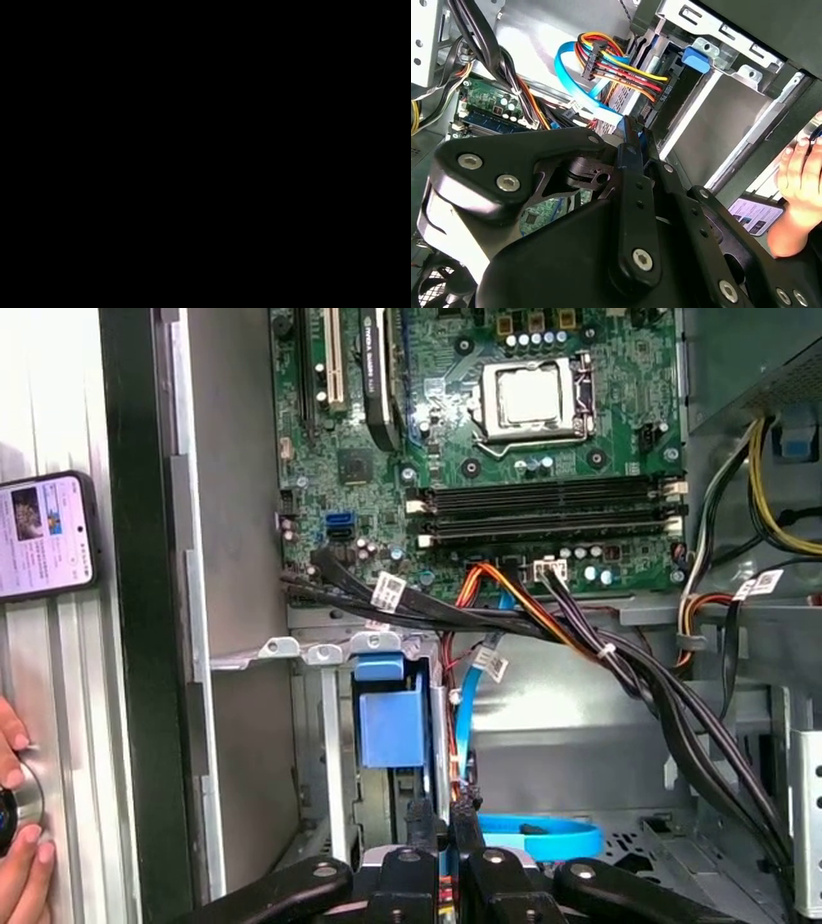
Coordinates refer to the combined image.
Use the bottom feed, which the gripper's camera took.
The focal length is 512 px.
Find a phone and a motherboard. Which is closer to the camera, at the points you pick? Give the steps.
Phone: pixel (45, 533), depth ≈ 33.7 cm
Motherboard: pixel (513, 436), depth ≈ 30.3 cm
Depths: 30.3 < 33.7
Answer: motherboard
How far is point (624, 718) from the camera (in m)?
0.323
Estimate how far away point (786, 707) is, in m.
0.216
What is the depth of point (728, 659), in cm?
23.7
